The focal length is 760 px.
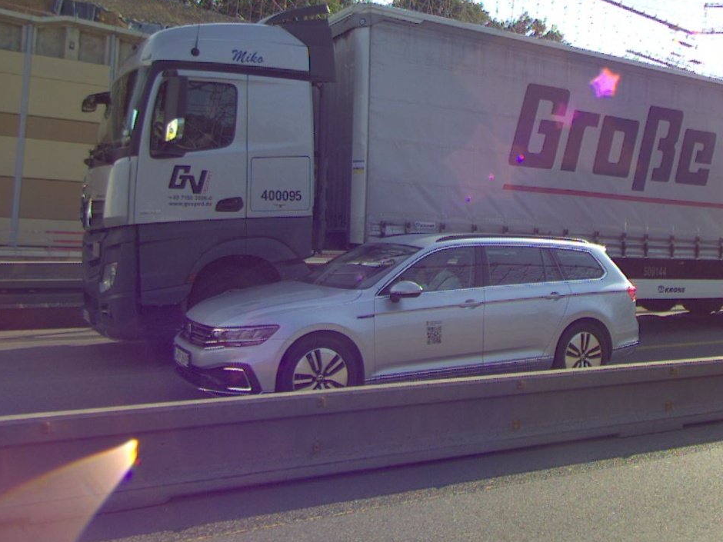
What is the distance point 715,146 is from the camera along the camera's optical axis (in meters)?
12.1

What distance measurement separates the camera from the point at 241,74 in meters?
8.37

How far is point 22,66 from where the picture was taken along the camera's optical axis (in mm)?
47806

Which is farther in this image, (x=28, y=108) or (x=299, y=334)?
(x=28, y=108)

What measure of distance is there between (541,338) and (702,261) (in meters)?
7.12

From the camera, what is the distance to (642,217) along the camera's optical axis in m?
11.2

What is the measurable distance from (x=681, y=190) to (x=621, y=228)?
4.88 ft

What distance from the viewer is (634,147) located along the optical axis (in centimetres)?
1116

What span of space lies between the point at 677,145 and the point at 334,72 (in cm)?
579

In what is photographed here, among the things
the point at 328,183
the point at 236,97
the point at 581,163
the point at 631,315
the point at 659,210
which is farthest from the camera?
the point at 659,210

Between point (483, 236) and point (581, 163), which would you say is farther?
point (581, 163)

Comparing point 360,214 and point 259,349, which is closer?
point 259,349

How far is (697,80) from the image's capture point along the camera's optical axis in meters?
11.7

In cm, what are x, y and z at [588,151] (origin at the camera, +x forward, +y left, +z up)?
(1071, -329, 167)

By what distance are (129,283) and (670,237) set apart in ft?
26.8

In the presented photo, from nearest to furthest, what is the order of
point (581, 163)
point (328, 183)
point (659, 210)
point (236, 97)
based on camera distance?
point (236, 97)
point (328, 183)
point (581, 163)
point (659, 210)

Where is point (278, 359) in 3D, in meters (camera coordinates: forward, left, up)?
(5.94, 0.63, -0.65)

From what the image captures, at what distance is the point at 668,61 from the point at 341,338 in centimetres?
791

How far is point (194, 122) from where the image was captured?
28.0 feet

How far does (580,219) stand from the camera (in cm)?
1072

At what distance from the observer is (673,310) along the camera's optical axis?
46.7ft

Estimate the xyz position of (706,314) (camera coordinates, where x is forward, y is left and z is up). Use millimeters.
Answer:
(13487, -6303, -764)

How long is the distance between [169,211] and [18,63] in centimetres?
4549
